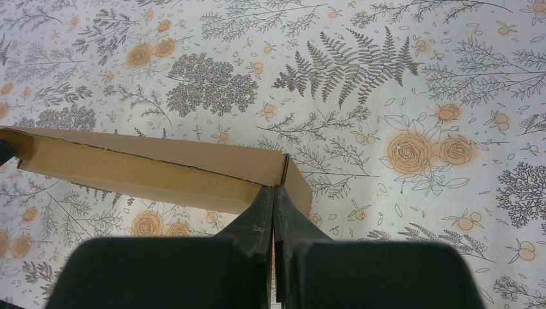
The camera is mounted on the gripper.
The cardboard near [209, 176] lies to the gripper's left.
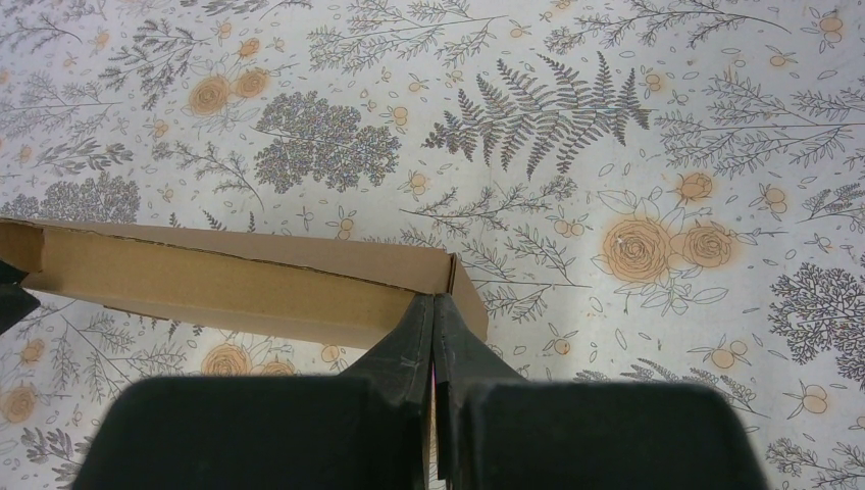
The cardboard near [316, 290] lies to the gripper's left.
